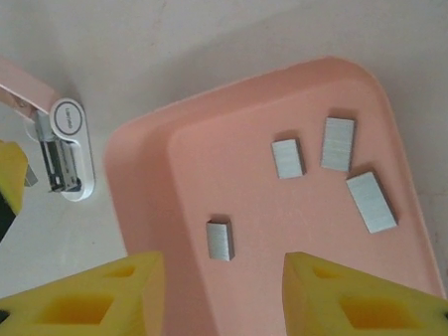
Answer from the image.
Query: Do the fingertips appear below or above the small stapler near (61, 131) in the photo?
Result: below
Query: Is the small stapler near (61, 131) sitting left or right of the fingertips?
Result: left
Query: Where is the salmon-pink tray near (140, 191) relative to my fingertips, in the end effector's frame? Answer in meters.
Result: left 0.043, down 0.046 and forward 0.097
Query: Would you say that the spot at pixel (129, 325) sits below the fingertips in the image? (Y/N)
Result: Y
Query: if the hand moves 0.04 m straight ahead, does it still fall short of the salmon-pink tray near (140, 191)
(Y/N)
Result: Y
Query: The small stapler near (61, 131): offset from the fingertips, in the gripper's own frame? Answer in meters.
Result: left 0.097, down 0.033 and forward 0.139
